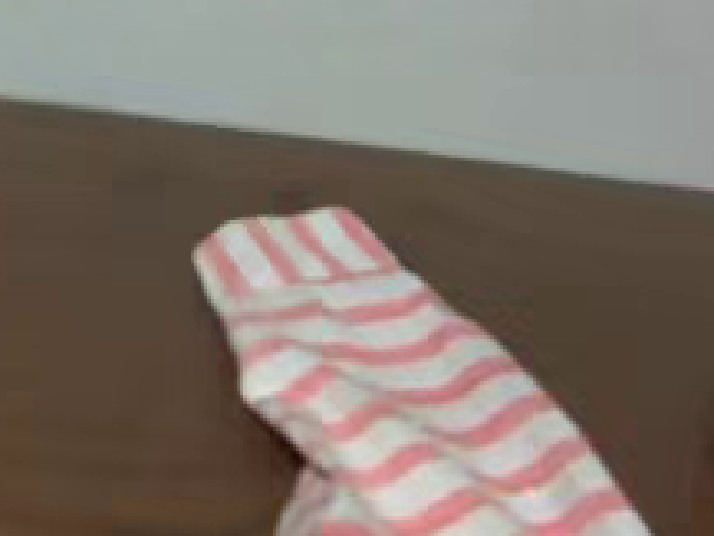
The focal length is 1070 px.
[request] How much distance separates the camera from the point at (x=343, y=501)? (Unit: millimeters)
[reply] In camera coordinates, the point at (x=343, y=501) has a depth of 356 mm.
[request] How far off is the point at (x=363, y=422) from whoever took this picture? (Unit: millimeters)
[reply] The point at (x=363, y=422) is at a depth of 382 mm.
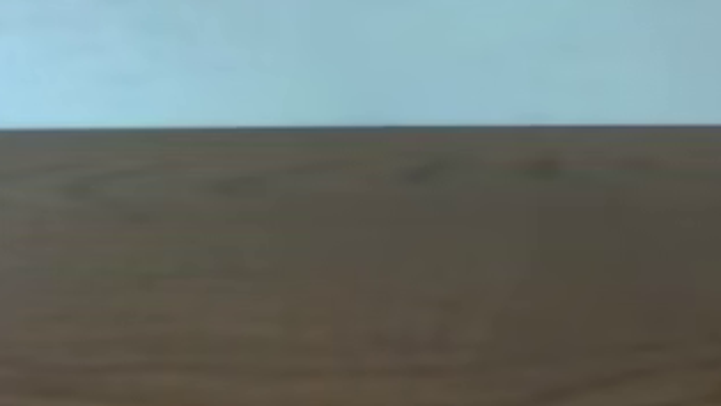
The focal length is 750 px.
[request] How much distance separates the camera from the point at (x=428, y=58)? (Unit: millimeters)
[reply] In camera coordinates, the point at (x=428, y=58) has a depth of 594 mm.
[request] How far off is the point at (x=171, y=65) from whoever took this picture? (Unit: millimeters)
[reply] The point at (x=171, y=65) is at a depth of 619 mm.
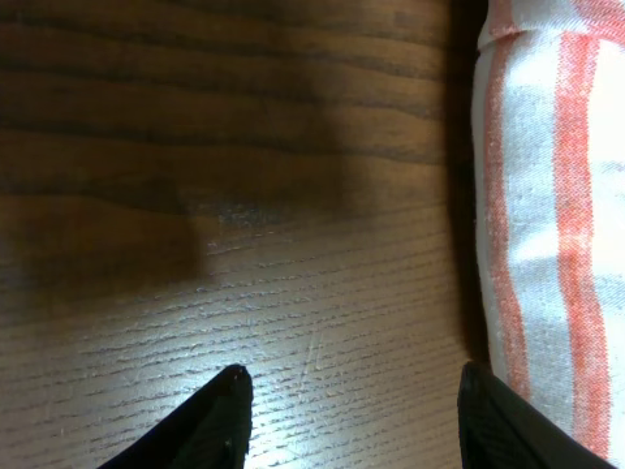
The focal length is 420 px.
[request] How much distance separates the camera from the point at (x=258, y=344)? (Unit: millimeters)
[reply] In camera coordinates, the point at (x=258, y=344) has a depth of 131 mm.
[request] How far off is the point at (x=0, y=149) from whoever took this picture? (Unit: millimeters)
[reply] The point at (x=0, y=149) is at a depth of 104 mm.
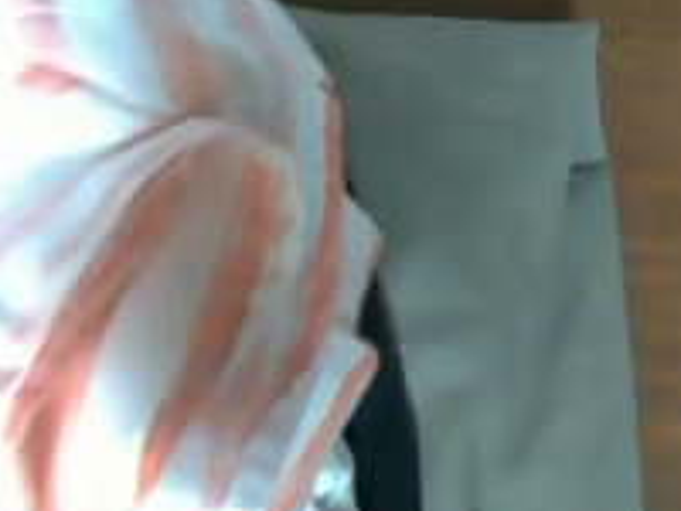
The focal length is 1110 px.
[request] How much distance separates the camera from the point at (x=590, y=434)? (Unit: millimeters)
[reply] In camera coordinates, the point at (x=590, y=434) has a depth of 350 mm.
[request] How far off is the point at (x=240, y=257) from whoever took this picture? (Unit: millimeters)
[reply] The point at (x=240, y=257) is at a depth of 225 mm.
